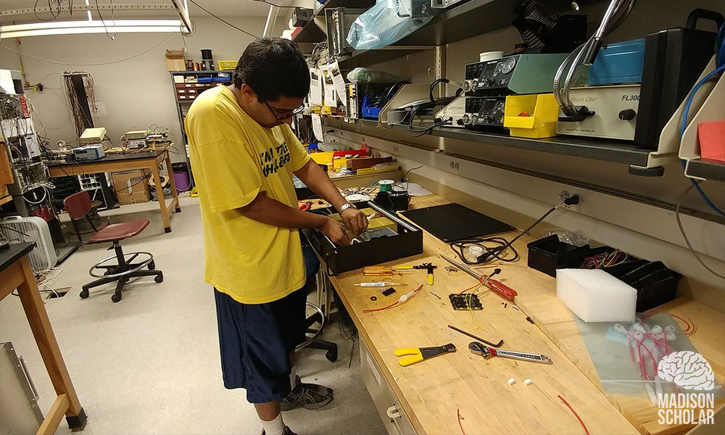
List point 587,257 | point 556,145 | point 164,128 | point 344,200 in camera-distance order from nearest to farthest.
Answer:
point 556,145, point 587,257, point 344,200, point 164,128

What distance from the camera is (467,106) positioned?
1215 millimetres

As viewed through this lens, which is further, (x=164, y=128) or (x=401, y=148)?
(x=164, y=128)

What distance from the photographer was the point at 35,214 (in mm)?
3533

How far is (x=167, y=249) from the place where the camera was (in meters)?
3.73

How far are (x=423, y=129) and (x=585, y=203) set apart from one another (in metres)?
0.63

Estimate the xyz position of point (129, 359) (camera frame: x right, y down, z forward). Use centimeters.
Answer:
(-138, 84, 214)

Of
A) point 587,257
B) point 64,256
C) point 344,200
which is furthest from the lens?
point 64,256

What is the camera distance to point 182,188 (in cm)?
598

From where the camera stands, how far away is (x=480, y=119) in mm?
1135

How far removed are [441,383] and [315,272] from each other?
1.26 metres

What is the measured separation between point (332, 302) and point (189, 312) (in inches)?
42.6

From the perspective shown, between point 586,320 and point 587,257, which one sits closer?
point 586,320

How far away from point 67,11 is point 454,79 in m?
5.85

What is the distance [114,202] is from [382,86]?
493cm

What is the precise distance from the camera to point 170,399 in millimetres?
1822

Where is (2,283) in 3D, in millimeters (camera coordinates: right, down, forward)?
(-1380, 252, 1391)

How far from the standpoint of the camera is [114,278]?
2926mm

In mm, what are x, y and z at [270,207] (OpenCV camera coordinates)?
(-281, -30, 1110)

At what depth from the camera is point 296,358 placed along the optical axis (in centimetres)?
207

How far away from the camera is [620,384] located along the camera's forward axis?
2.31ft

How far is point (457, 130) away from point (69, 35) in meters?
6.71

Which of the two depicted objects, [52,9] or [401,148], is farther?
[52,9]
